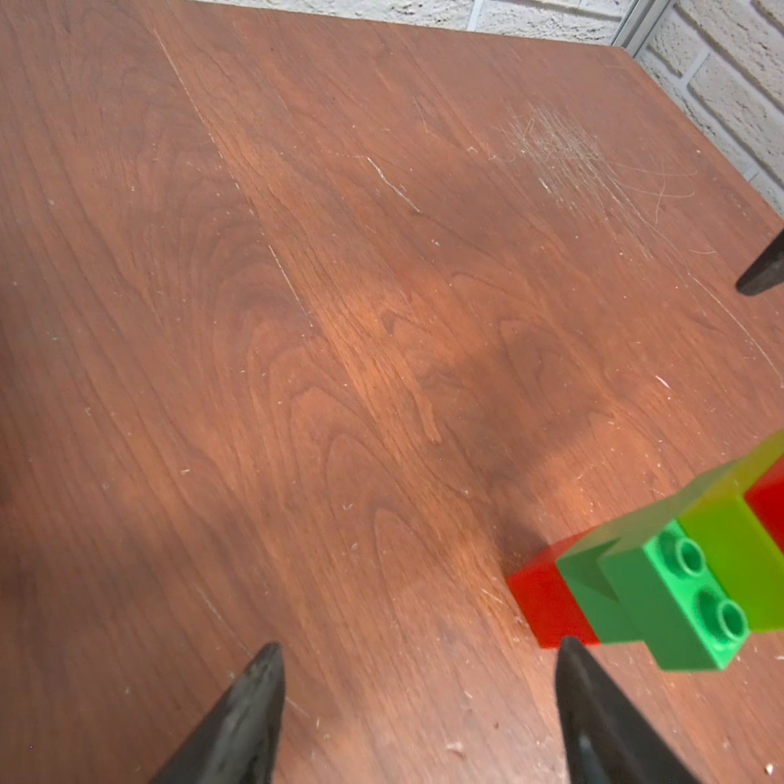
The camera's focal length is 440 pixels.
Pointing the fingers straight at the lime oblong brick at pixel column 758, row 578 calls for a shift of 3.2 inches right and 0.2 inches up.
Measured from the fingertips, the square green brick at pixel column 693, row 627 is 2.6 inches away.
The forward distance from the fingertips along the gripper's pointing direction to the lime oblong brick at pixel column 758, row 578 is 0.6 inches.
